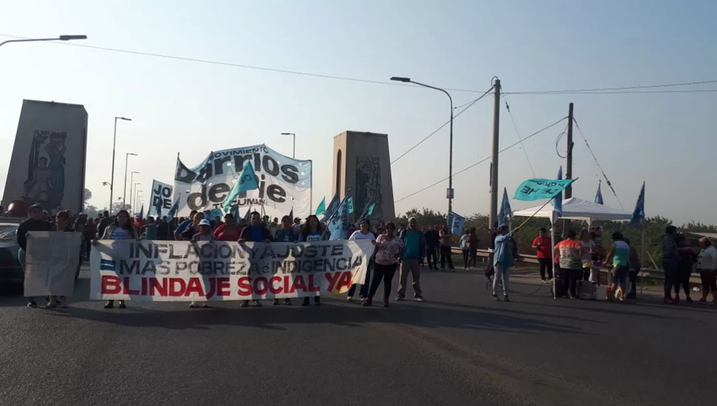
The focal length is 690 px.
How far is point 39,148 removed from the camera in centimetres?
3347

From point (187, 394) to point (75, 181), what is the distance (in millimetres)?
31415

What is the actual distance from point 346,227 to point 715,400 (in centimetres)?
1031

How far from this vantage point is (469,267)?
28.4 m

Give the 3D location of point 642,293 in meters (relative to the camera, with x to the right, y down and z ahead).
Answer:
(7.27, 2.33, 17.77)

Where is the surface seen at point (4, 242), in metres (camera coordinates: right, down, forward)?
(-7.15, 0.81, 13.99)

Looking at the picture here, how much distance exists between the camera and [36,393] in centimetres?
633

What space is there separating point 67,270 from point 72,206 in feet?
79.3

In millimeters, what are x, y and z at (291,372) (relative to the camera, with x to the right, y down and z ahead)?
(-713, 1804, 7359)

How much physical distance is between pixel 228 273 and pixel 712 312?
391 inches

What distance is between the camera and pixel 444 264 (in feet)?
89.4

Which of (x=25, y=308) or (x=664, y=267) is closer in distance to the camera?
(x=25, y=308)

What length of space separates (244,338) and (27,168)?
29249 millimetres

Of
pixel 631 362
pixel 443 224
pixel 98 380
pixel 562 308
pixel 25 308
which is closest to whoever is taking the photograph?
pixel 98 380

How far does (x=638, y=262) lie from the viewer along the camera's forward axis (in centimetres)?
1667

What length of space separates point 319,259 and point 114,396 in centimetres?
703

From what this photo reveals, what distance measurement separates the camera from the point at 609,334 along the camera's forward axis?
1077cm

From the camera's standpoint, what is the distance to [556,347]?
9.38 meters

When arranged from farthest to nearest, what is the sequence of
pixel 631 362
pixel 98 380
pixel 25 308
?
pixel 25 308
pixel 631 362
pixel 98 380

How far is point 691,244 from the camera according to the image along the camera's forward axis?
2748cm

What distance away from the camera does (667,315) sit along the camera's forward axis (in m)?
13.4

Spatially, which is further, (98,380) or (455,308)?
(455,308)

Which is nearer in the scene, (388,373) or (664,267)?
(388,373)
